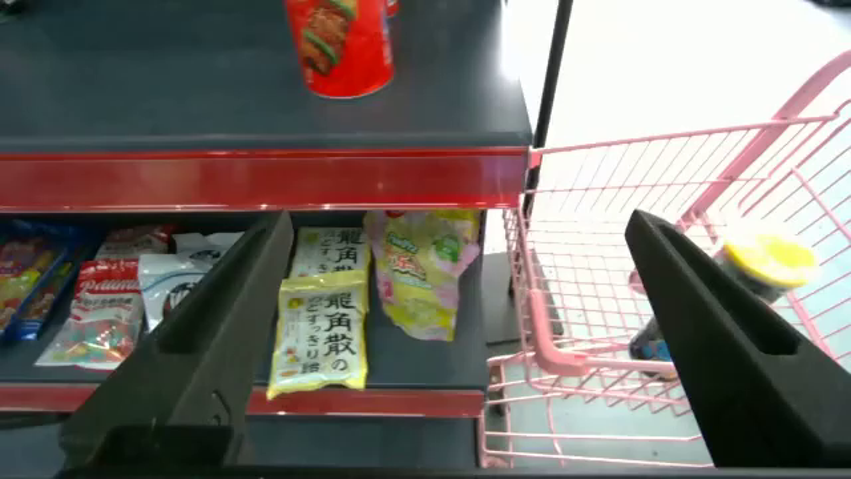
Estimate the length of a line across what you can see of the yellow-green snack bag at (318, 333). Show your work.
Real span ≈ 11.6 cm
Edges: (277, 333), (363, 335)
Span in pixels = √((363 - 277)² + (335 - 333)²) = 86 px
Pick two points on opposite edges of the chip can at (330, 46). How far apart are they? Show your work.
Real span ≈ 5.8 cm
Edges: (297, 51), (388, 40)
Span in pixels = √((388 - 297)² + (51 - 40)²) = 92 px
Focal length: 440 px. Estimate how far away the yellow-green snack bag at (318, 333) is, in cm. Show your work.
Distance = focal length · real span / span in pixels = 440 · 11.6 / 86 = 59.3 cm
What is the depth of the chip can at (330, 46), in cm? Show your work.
Distance = focal length · real span / span in pixels = 440 · 5.8 / 92 = 27.7 cm
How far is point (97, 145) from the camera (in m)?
0.267
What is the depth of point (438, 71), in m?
0.310
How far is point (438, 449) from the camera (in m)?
0.829
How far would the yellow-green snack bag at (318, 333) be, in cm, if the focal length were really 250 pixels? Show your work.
Distance = focal length · real span / span in pixels = 250 · 11.6 / 86 = 33.7 cm
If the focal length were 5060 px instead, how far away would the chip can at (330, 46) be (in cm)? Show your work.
Distance = focal length · real span / span in pixels = 5060 · 5.8 / 92 = 319.0 cm
